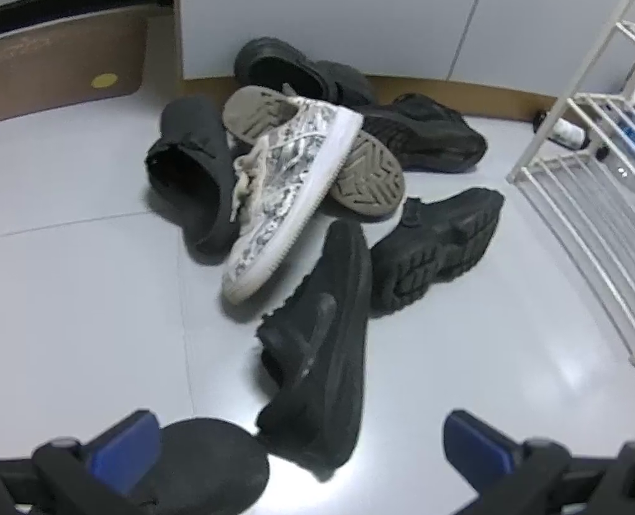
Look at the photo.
[request] In this picture, how far from the camera is the point at <18, 136>?
[reply] approx. 28.3 inches
[request] Say the depth of the point at <604, 371>.
[reply] approx. 24.1 inches
[request] Determine whether the point at <182, 316> or the point at <181, 421> is closer to the camera.
[reply] the point at <181, 421>
[request] Compute the depth of the point at <386, 263> in camera coordinates.
[reply] approx. 21.7 inches
[request] Tell me the distance from the camera to the point at <415, 331>.
[reply] approx. 23.7 inches
[request] how far away is the point at <604, 371> from the point at <182, 316>
[reply] approx. 25.4 inches
[request] Depth reading at the point at <207, 348>?
[reply] approx. 21.3 inches
[request] How long would a straight line from the point at <18, 136> to the point at <207, 348> be?
[reply] approx. 23.1 inches
